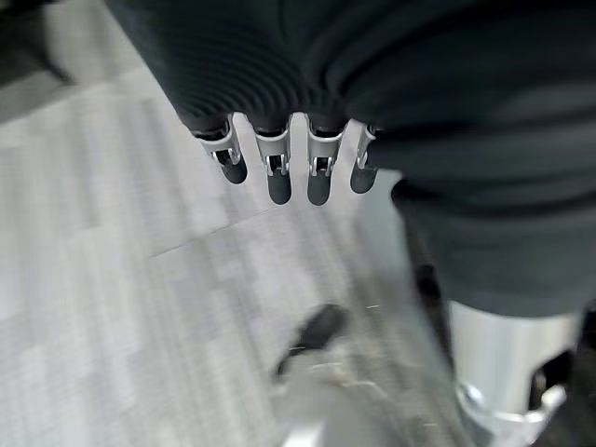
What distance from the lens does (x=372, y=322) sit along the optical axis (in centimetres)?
61.3

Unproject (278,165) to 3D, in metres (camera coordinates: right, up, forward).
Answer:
(-0.015, 0.043, 0.165)

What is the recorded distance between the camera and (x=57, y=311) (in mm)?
636

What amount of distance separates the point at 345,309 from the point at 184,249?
38.3 cm

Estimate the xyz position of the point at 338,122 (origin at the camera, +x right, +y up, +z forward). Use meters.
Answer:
(0.012, 0.041, 0.099)

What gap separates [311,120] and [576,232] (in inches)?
3.32

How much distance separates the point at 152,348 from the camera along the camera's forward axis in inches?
24.15

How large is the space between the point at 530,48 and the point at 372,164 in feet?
0.138

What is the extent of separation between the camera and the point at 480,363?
8.5 centimetres

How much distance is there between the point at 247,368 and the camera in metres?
0.599

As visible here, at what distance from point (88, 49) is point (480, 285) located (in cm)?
114.7

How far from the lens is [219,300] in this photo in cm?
63.3

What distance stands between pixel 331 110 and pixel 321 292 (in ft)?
1.897

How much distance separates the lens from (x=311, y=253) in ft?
2.143

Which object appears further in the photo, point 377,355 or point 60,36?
point 60,36

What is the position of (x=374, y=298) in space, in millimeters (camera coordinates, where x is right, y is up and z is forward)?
(151, -122, 625)

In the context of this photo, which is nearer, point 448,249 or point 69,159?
point 448,249

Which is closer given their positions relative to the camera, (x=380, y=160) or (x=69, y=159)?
(x=380, y=160)

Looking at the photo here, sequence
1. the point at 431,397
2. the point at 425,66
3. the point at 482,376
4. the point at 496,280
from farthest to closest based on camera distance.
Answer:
1. the point at 431,397
2. the point at 482,376
3. the point at 496,280
4. the point at 425,66

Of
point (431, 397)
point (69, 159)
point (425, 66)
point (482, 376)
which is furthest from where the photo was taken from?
point (69, 159)

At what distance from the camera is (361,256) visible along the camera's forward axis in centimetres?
64.9

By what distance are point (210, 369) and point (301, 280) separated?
0.847 ft

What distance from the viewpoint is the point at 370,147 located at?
7.4 cm
